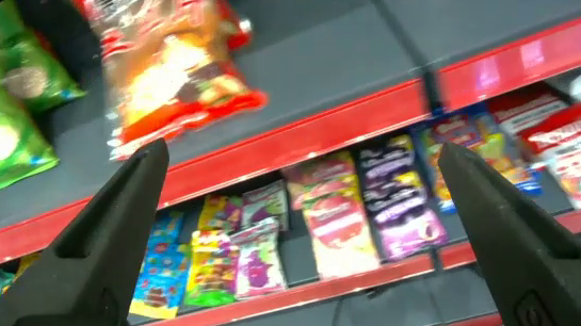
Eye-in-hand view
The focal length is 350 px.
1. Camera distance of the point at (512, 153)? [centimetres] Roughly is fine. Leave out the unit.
65
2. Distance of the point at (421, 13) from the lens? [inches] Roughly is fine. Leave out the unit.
14
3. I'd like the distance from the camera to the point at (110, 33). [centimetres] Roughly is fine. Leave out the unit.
40
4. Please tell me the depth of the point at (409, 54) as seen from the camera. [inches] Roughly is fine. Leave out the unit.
13
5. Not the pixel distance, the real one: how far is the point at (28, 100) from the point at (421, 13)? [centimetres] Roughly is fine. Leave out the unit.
55
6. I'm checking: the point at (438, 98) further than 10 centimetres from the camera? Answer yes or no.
Yes.
